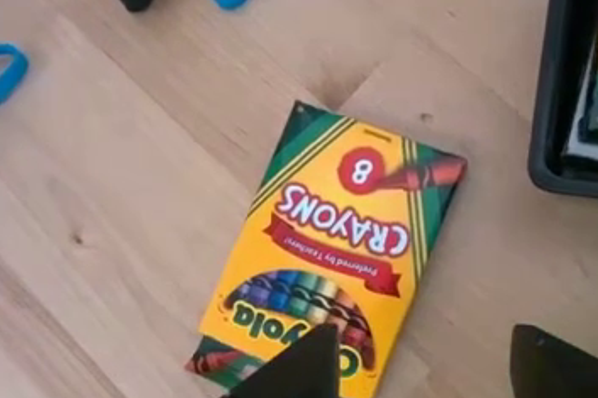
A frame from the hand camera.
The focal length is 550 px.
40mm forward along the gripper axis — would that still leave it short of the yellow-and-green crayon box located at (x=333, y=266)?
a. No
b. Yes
b
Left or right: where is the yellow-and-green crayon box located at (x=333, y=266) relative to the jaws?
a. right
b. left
b
